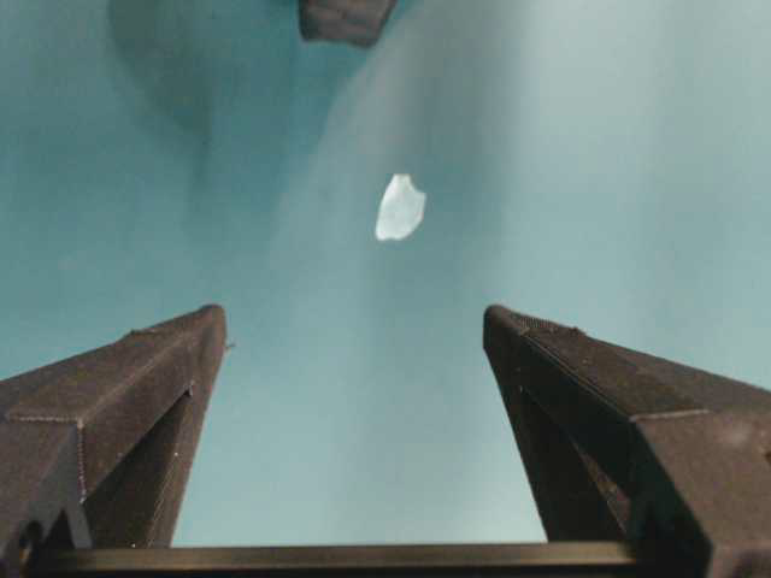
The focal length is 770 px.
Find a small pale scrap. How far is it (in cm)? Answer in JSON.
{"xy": [400, 216], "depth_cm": 20.9}
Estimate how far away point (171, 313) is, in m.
0.204
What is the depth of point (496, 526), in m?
0.211
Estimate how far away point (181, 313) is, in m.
0.204
